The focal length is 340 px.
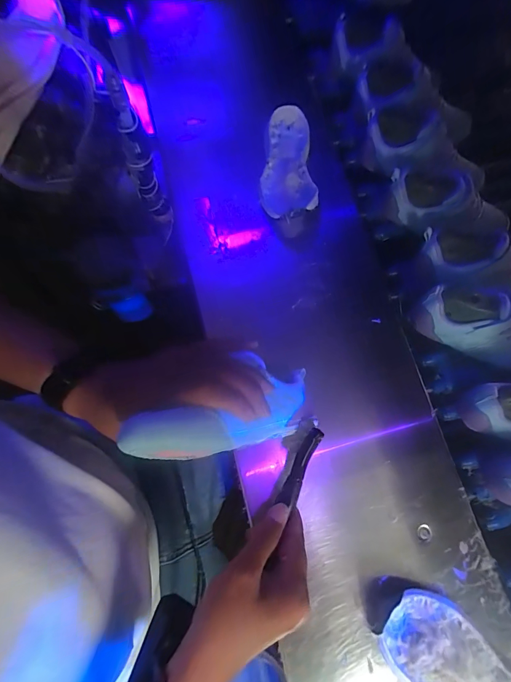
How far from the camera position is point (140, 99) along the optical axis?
0.703 meters

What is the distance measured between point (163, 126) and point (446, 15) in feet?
1.869

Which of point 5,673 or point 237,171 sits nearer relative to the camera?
point 5,673

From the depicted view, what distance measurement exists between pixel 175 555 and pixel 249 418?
257 mm

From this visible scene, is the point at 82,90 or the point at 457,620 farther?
the point at 82,90

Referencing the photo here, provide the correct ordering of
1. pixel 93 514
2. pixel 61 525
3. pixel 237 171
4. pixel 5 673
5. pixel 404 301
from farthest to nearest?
pixel 237 171 > pixel 404 301 > pixel 93 514 > pixel 61 525 > pixel 5 673

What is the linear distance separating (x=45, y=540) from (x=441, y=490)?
37.8 centimetres

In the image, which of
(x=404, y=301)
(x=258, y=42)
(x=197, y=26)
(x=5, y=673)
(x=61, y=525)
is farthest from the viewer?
(x=258, y=42)

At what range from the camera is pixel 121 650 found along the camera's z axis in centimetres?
32.4

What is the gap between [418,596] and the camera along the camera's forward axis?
0.304 m

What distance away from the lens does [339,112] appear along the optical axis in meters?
0.576

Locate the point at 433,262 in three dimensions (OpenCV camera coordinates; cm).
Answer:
(24.3, -10.2, 42.5)

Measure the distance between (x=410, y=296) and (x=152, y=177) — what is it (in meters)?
0.346

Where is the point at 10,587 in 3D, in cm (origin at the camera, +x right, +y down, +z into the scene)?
(-15.6, 16.5, 24.9)

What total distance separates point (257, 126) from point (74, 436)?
68.1 centimetres

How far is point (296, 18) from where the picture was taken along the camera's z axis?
25.42 inches

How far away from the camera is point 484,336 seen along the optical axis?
39.0 centimetres

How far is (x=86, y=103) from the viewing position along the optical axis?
22.93 inches

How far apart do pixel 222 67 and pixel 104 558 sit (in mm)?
733

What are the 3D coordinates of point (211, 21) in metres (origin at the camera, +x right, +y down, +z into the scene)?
(-0.052, -0.470, 0.545)

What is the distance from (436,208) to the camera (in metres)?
0.439

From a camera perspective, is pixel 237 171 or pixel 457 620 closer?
pixel 457 620

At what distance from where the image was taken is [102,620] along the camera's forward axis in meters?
0.300
